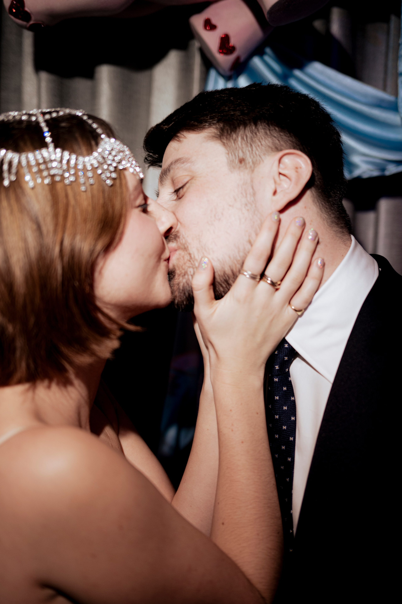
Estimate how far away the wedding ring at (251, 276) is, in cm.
66.0
